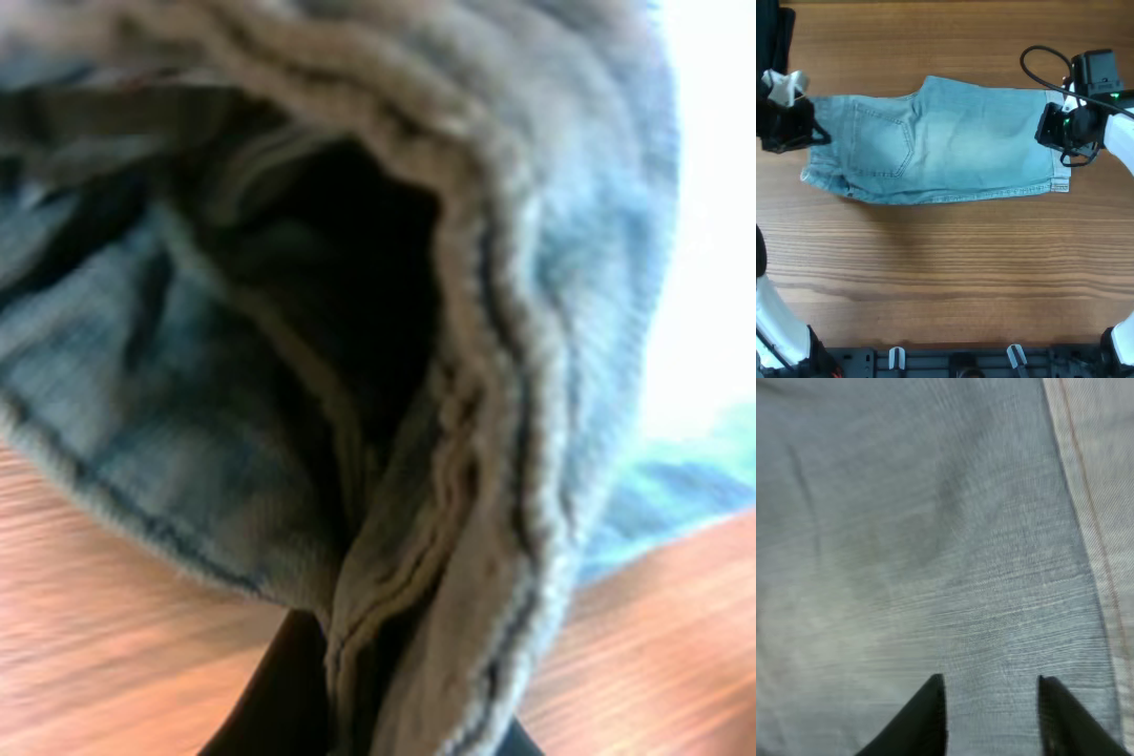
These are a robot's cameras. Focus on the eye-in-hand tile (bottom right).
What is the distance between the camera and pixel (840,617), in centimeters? It's about 20.4 centimetres away.
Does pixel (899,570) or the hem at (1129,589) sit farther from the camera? Pixel (899,570), it's more distant.
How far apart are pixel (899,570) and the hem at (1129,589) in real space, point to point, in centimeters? Around 10.9 centimetres.
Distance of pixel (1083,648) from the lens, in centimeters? 14.4 centimetres, roughly.
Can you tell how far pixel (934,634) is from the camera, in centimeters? Maybe 17.8 centimetres.
